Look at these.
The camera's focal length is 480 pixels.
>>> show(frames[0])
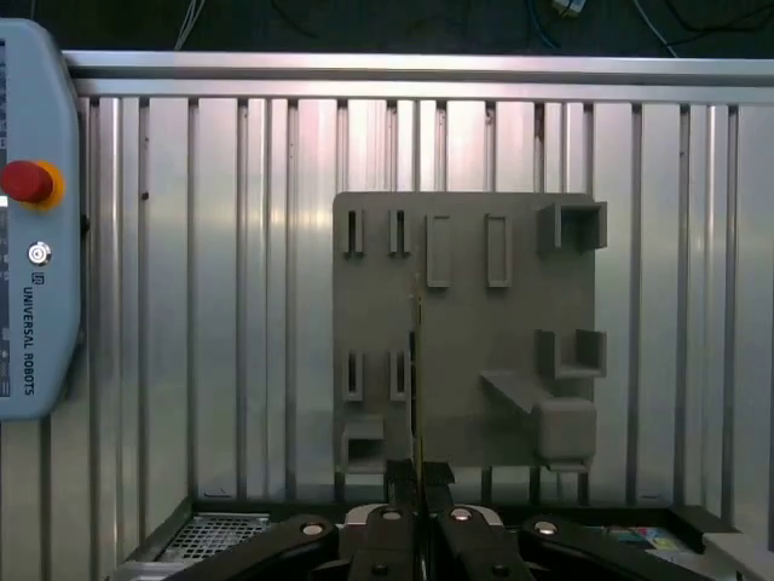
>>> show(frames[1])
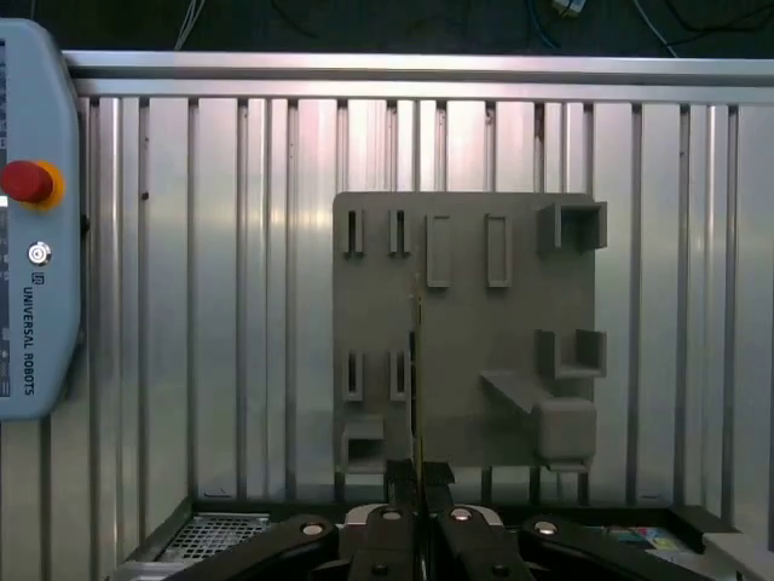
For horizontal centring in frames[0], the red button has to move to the right.
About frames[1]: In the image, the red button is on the left.
